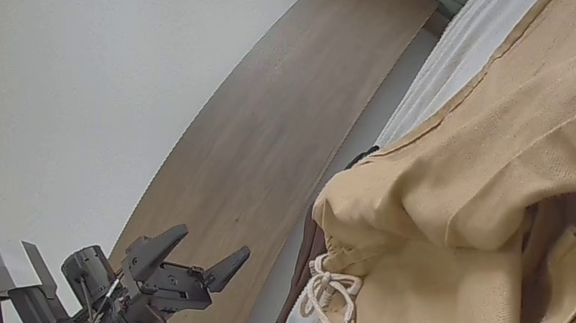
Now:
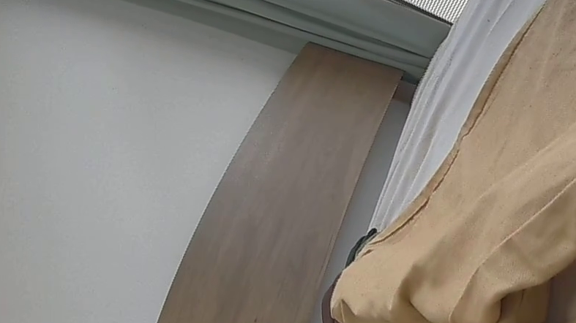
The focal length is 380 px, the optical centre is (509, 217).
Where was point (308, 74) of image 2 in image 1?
out of view
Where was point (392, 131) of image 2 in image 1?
[415, 60]
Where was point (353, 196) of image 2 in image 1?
[361, 116]
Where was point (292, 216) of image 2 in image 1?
[295, 123]
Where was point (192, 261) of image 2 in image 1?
[185, 147]
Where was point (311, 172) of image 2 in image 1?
[324, 82]
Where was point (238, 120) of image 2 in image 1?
[261, 16]
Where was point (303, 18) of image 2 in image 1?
out of view
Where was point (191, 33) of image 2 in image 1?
out of view
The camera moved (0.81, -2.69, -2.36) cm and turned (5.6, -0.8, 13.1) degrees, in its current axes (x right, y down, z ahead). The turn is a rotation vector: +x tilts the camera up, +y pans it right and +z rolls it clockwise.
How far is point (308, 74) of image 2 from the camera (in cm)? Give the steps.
Match in image 1: out of view, so can't triangulate
Depth by eye ≈ 119.5 cm
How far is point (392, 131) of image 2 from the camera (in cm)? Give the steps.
Match in image 1: (415, 60)
Lens distortion: too large to triangulate
Depth by eye ≈ 129.6 cm
